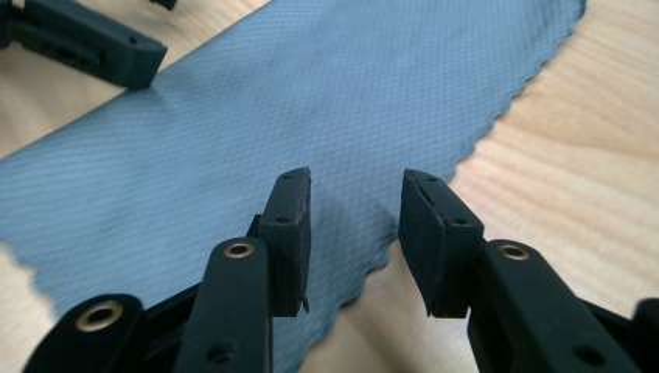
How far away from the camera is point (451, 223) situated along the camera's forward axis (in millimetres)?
66

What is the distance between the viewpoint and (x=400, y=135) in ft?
0.433

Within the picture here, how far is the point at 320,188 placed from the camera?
0.121 m

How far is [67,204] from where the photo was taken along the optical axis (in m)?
0.119

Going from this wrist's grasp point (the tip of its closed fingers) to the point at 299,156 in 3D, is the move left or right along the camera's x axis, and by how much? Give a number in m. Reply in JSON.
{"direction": "left", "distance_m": 0.020}

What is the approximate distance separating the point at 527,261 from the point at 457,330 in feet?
0.144

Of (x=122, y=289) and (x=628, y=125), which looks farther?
(x=628, y=125)

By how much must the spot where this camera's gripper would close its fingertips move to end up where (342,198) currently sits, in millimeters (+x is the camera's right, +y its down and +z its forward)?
(-4, -2, 6)

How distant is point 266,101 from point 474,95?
3.44 inches

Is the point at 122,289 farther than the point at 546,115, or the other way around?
the point at 546,115

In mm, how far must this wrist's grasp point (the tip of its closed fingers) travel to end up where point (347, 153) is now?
25

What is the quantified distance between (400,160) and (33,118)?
0.497 feet

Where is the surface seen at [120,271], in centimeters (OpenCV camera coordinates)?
(-6.6, 2.7, 10.7)

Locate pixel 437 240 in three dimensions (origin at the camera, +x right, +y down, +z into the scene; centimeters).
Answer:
(2.3, 1.1, 7.0)

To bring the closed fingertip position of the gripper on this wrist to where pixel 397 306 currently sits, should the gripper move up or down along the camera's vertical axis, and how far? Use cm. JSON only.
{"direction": "down", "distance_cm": 2.9}

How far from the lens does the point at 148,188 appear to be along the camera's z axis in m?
0.122

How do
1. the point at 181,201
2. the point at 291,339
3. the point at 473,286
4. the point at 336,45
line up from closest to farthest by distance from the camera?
the point at 473,286
the point at 291,339
the point at 181,201
the point at 336,45

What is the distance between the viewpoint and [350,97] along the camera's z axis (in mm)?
143

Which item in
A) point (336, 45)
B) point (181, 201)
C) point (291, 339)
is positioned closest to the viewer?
point (291, 339)

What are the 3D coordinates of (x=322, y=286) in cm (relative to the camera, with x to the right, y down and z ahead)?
(-0.2, 3.1, 10.3)

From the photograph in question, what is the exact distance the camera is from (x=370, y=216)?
115 mm

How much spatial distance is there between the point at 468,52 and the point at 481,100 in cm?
3.1

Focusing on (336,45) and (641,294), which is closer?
(641,294)

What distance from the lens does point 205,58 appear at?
15.6cm

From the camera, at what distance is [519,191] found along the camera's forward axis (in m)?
0.119

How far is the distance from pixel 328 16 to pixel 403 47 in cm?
4.3
